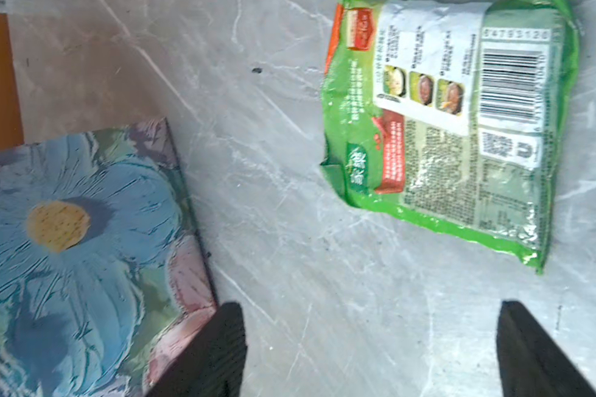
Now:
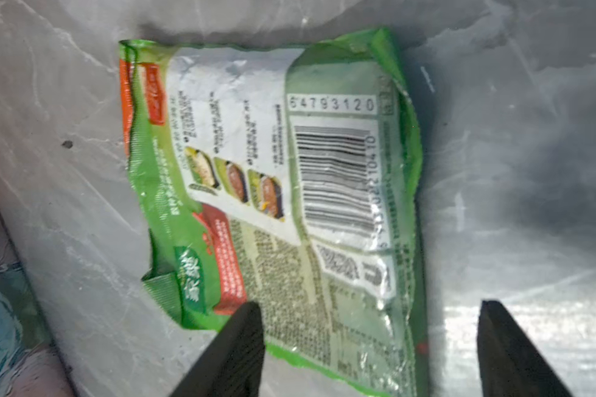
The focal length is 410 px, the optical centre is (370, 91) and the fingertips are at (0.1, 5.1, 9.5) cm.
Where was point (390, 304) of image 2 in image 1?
[533, 172]
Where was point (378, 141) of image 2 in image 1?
[547, 58]
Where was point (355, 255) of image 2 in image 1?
[514, 136]
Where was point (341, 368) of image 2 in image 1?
[482, 225]
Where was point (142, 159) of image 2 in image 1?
[335, 78]
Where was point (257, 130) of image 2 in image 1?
[453, 51]
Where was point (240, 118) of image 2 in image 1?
[441, 43]
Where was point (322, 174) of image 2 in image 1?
[498, 82]
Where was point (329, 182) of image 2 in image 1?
[502, 87]
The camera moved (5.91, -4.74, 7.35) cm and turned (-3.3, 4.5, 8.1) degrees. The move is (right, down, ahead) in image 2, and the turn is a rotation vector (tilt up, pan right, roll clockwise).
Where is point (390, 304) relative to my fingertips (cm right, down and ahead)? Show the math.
Same point in image 1: (533, 172)
Lens distortion: small
Without the rotation = (533, 172) rotated by (3.3, -4.5, -8.1) degrees = (503, 125)
Parallax in y = 125 − 304 = -179 px
Pixels from centre = 125 − 91 = 34 px
Depth = (focal length × move down − pixels from centre × move ahead) / parallax = (410 × (-4.74) − 34 × 7.35) / (-179) = (-1943.4 − 249.9) / (-179) = -2193.3 / (-179) = 12.3 cm
Right of the camera ≈ 0.6 cm
Down from the camera ≈ 5.9 cm
From the fingertips = (right, down, depth) − fingertips = (0.6, 5.9, 12.3) − (0.1, 5.1, 9.5) = (0.5, 0.8, 2.8) cm
Between the fingers? no
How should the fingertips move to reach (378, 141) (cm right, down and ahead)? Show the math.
Same point in image 1: (547, 58)
Lens distortion: small
Without the rotation = (547, 58) rotated by (3.3, -4.5, -8.1) degrees = (503, 14)
Parallax in y = 14 − 141 = -127 px
Pixels from centre = 14 − 91 = -77 px
Depth = (focal length × move down − pixels from centre × move ahead) / parallax = (410 × (-4.74) − (-77) × 7.35) / (-127) = (-1943.4 − (-565.95)) / (-127) = -1377.45 / (-127) = 10.8 cm
Right of the camera = (x − centre x) × depth / focal length = (378 − 370) × 10.8 / 410 = 0.2 cm
Down from the camera = (y − centre y) × depth / focal length = (141 − 91) × 10.8 / 410 = 1.3 cm
From the fingertips = (right, down, depth) − fingertips = (0.2, 1.3, 10.8) − (0.1, 5.1, 9.5) = (0.1, -3.8, 1.3) cm
Between the fingers? no
